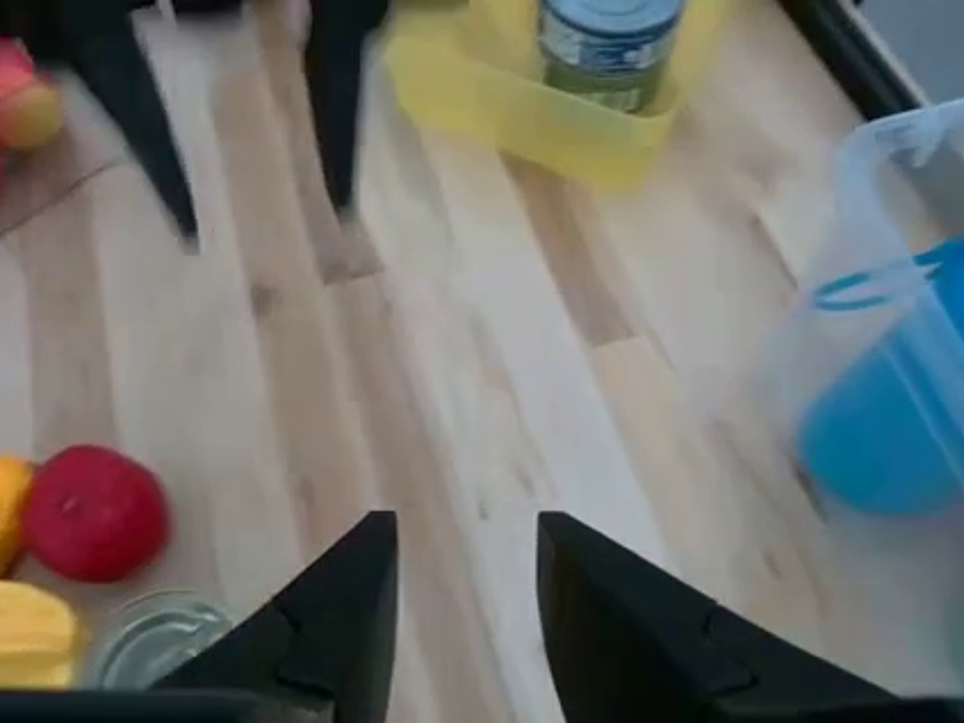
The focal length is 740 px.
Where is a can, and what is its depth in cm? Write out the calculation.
Pixel: (607, 37)
Opposite edges: (545, 55), (668, 55)
Size in the image = 668 − 545 = 123 px
True size ≈ 7.4 cm
Depth = focal length × true size ÷ size in the image = 740 × 7.4 ÷ 123 = 44.5 cm
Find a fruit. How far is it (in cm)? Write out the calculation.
Pixel: (94, 509)
Opposite edges: (31, 489), (163, 545)
Size in the image = √((163 − 31)² + (545 − 489)²) = 143 px
True size ≈ 6.6 cm
Depth = focal length × true size ÷ size in the image = 740 × 6.6 ÷ 143 = 34.2 cm
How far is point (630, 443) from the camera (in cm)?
39.0
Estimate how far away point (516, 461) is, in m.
0.390
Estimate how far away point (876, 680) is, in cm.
33.5
